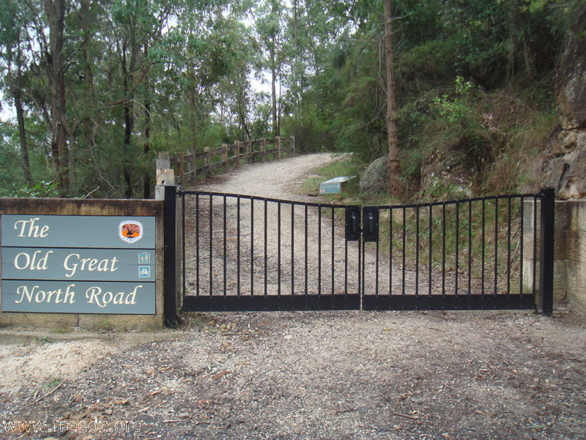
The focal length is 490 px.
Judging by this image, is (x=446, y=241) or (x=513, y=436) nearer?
(x=513, y=436)

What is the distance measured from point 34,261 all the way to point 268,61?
108ft

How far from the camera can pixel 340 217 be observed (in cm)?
1323

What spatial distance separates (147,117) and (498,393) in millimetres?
11322

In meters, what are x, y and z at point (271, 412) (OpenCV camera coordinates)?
(-0.16, 1.46, 3.71)

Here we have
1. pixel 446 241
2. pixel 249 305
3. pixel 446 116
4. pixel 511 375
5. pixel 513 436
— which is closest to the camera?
pixel 513 436

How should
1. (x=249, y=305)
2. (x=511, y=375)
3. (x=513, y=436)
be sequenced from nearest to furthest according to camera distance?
(x=513, y=436) → (x=511, y=375) → (x=249, y=305)

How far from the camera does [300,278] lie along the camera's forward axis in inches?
314

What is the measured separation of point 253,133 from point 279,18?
11.0 m

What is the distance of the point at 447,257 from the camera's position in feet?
30.0

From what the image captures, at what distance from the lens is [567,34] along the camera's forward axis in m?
8.69

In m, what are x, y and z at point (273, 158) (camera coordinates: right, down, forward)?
(-1.13, -3.55, 28.28)

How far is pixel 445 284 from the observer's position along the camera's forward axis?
804cm

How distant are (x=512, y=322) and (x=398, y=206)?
75.9 inches

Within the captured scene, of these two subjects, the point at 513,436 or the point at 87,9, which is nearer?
the point at 513,436

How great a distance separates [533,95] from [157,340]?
926cm

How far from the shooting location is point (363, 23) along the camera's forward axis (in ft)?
52.5

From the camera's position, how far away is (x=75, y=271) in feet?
17.4

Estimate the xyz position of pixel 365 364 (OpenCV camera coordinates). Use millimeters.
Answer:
(677, 1350, 4570)

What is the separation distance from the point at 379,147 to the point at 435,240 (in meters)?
5.96

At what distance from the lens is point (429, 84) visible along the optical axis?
13.3 meters

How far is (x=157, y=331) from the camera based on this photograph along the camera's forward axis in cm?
529

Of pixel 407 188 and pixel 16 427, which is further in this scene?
pixel 407 188
